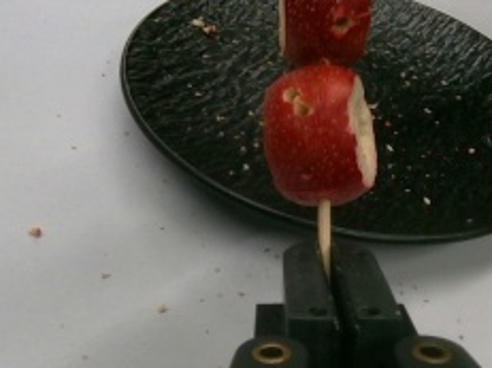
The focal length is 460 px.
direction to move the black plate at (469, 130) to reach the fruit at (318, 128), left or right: left
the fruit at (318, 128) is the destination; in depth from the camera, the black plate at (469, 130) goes closer
